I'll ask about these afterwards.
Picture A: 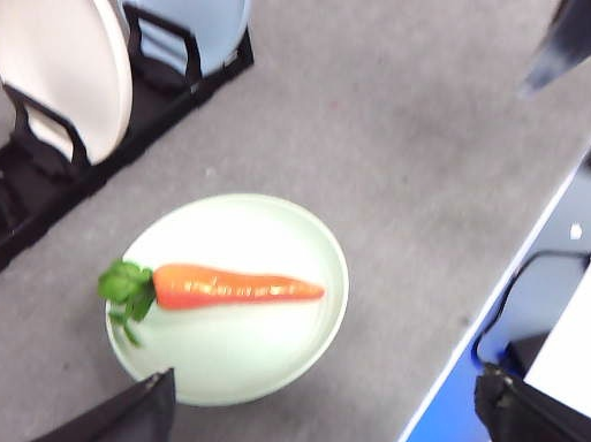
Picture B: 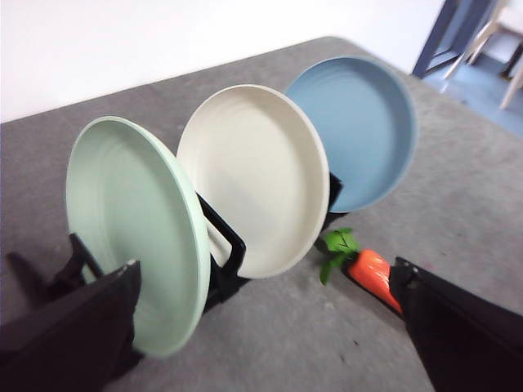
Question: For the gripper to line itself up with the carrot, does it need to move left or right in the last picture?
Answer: right

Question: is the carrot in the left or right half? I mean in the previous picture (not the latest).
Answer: left

